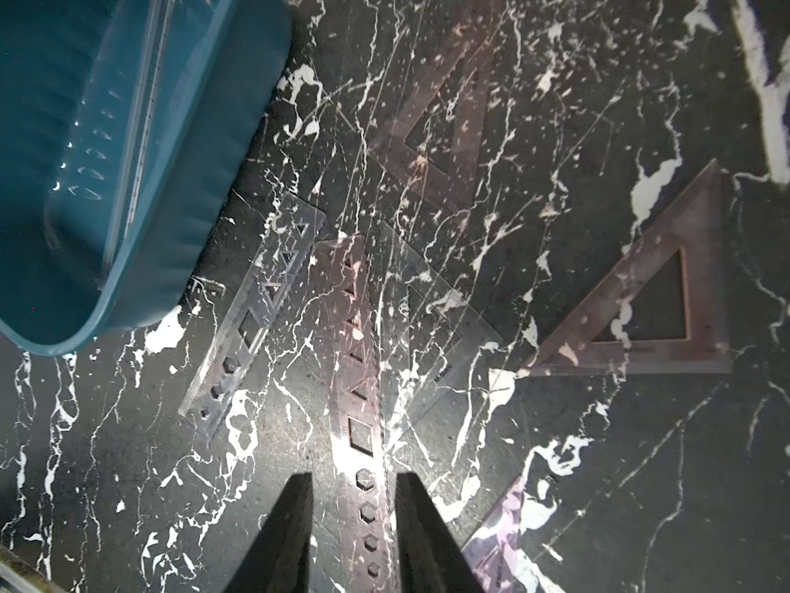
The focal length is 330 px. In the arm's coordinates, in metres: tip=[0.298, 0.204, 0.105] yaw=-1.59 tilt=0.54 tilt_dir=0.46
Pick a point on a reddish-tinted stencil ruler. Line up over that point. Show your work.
Reddish-tinted stencil ruler: pixel (352, 358)
Where the gripper would land: (411, 399)
Error right in the image ~ -0.035 m
Error up in the image ~ 0.020 m
Image right, in the arm's axes = (cos(yaw), sin(yaw)) = (cos(-1.59), sin(-1.59)) = (-0.019, -1.000)
Image up, in the arm's axes = (-sin(yaw), cos(yaw)) = (1.000, -0.019)
Move = error right * image right + error up * image up = -0.035 * (-0.019, -1.000) + 0.020 * (1.000, -0.019) = (0.021, 0.035) m
New position = tip + move = (0.298, 0.204) + (0.021, 0.035) = (0.319, 0.239) m
Distance to move = sqrt(0.021**2 + 0.035**2) = 0.041 m
Lined up before moving (within 0.02 m)? 0.041 >= 0.02, so no
